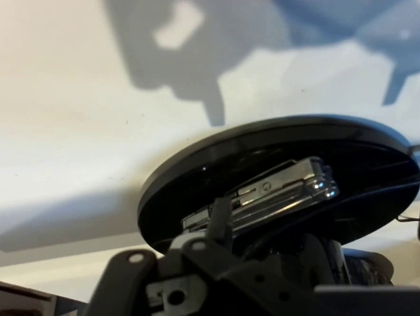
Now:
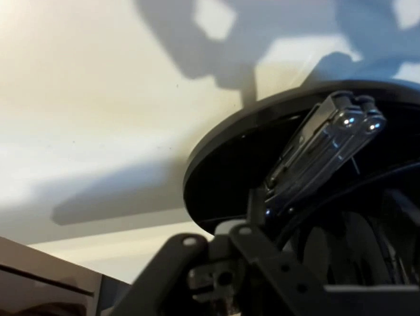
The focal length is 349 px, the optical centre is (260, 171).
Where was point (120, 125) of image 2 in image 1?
[66, 159]
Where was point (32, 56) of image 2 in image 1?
out of view
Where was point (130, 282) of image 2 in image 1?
[86, 301]
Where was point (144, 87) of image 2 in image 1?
[90, 124]
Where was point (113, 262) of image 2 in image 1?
[66, 283]
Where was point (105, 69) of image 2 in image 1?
[47, 108]
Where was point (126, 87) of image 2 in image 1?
[72, 124]
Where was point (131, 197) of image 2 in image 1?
[82, 224]
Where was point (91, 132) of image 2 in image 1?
[35, 166]
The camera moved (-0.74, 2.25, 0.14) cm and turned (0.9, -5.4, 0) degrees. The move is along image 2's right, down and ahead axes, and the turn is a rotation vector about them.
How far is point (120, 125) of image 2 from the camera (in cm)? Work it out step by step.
Match in image 1: (66, 159)
Lens distortion: small
Without the rotation = (66, 159) rotated by (-0.9, 5.4, 0) degrees = (107, 165)
Parallax in y = 165 − 125 = 40 px
Pixels from centre = 165 − 171 = -6 px
Depth = (focal length × move down − pixels from centre × move ahead) ÷ parallax = (349 × 2.25 − (-6) × 0.14) ÷ 40 = (785.25 − (-0.84)) ÷ 40 = 786.09 ÷ 40 = 19.7 cm
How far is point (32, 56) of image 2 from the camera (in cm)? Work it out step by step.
Match in image 1: out of view, so can't triangulate
Depth ≈ 15.8 cm
